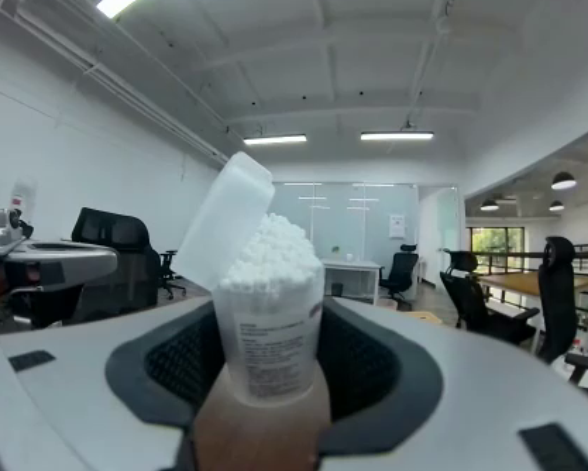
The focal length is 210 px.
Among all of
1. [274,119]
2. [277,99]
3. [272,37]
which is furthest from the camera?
[274,119]

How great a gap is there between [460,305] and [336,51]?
10.669ft

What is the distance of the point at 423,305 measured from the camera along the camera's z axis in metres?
3.531

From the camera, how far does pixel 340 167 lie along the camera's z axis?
170.11 inches

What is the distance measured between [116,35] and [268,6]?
80.90 inches

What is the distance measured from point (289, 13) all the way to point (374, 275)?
172.86 inches

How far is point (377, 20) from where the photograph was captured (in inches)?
67.44

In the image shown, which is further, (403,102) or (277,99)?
(277,99)

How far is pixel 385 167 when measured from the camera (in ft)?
13.478

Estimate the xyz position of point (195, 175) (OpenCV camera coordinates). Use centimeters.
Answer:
(-206.9, -121.2, 403.9)

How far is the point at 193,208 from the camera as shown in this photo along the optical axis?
13.412 ft

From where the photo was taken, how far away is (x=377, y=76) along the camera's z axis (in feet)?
8.938

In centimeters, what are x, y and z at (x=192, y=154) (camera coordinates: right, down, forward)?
(-210.7, -163.7, 388.3)

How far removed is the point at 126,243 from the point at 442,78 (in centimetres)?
427.5

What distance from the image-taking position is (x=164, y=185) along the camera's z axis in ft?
10.841

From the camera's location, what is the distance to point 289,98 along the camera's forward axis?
3.454 meters

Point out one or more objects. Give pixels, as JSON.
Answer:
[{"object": "printed label", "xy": [268, 327]}]

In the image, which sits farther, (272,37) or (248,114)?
(248,114)
